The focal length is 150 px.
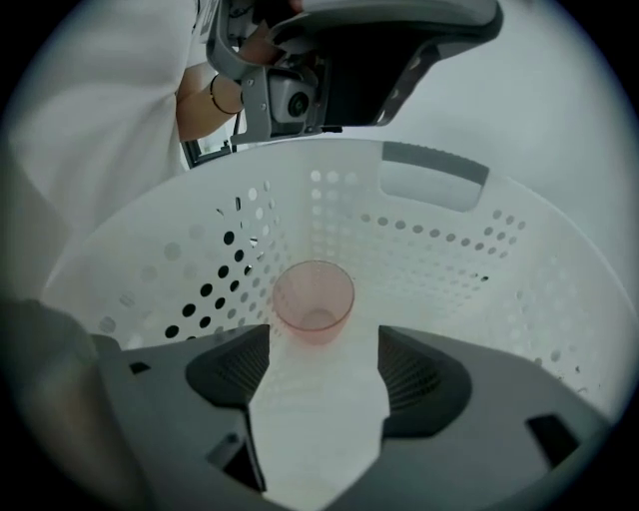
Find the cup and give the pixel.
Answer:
[314, 299]

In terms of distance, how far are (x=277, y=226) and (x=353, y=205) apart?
0.229 feet

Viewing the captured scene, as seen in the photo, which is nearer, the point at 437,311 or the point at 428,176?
the point at 437,311

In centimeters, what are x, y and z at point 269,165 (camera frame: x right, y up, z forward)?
(-3.9, 6.6, 10.1)

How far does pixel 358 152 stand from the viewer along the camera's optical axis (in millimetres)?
98

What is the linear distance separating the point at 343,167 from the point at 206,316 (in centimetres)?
14.7

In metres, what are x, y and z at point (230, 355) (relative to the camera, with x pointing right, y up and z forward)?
(-0.039, -0.044, 0.052)

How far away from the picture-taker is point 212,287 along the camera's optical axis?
0.08m

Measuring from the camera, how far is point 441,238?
0.362 feet

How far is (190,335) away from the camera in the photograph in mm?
69

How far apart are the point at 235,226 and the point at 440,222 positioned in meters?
0.16

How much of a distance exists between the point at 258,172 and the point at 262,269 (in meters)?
0.08

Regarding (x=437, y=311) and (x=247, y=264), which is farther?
(x=437, y=311)

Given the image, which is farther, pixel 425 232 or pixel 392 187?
pixel 392 187

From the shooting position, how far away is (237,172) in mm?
81

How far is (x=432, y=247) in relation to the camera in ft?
0.39

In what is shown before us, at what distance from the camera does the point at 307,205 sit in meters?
0.14

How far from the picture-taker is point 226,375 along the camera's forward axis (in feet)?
0.15
